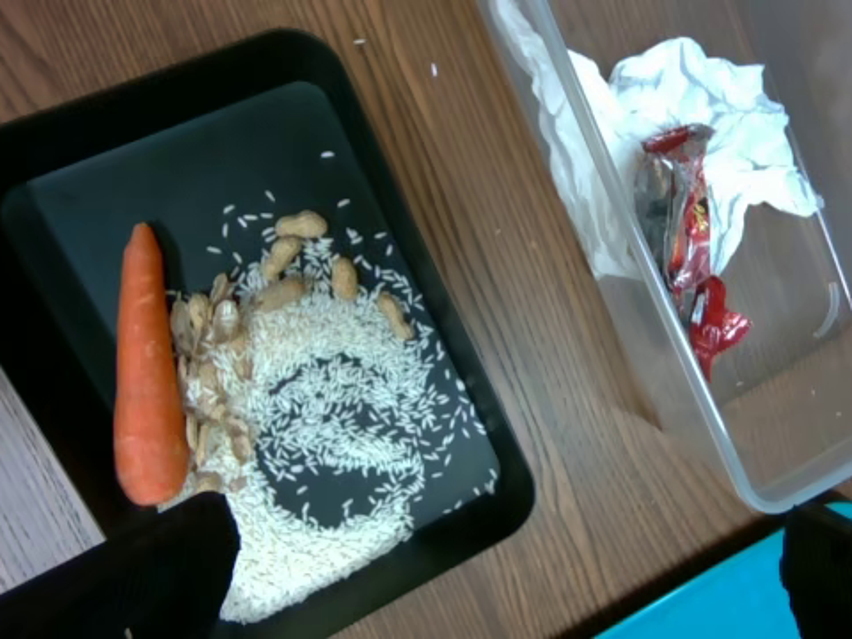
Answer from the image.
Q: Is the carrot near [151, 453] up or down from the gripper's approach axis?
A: down
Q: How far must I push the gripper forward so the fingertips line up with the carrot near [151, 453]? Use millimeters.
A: roughly 142 mm
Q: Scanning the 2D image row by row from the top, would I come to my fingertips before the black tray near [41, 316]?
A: no
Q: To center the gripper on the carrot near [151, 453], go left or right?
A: left
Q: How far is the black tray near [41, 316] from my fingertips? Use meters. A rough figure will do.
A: roughly 0.29 m
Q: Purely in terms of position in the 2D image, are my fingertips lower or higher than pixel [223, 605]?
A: higher
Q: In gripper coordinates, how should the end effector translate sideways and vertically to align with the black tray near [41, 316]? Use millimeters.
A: left: 226 mm; down: 46 mm
